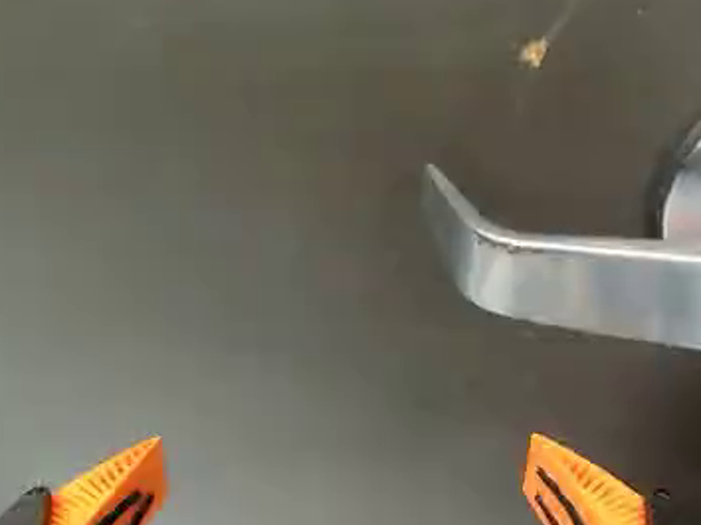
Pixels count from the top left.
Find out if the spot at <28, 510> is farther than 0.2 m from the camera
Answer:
nope
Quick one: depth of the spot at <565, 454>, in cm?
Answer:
15.0 cm
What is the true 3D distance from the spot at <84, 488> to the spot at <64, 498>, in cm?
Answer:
0.6 cm
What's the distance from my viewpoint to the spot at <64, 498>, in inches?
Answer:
5.0 in
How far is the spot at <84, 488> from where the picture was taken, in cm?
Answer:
13.0 cm
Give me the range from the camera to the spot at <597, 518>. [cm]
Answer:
12.4 cm
